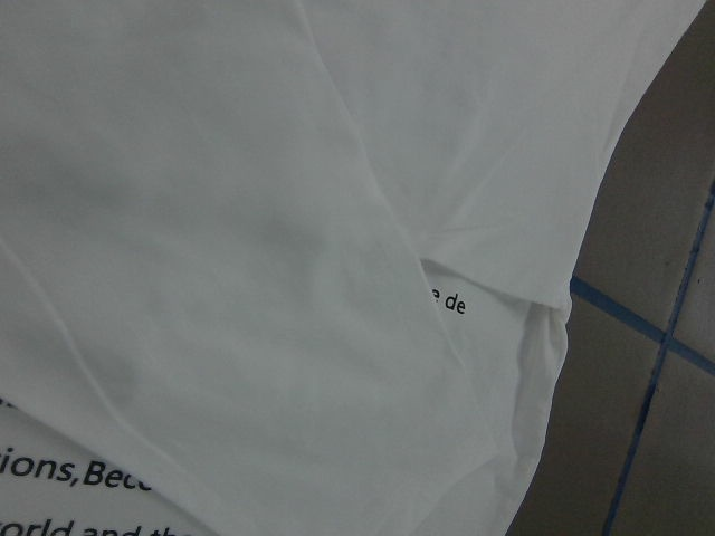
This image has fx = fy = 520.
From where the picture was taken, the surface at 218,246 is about 20 centimetres away.
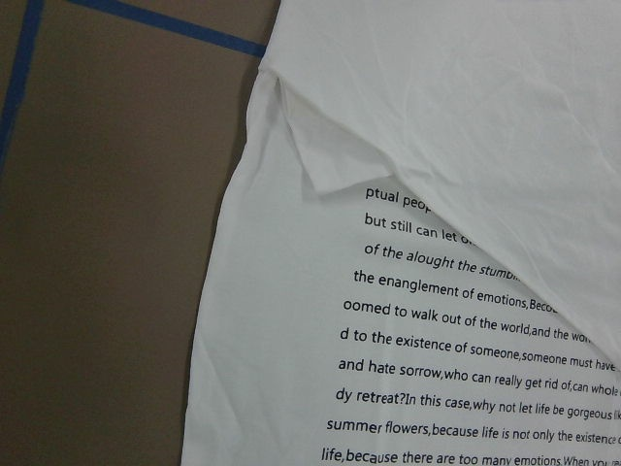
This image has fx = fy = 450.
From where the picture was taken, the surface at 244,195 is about 32 centimetres away.
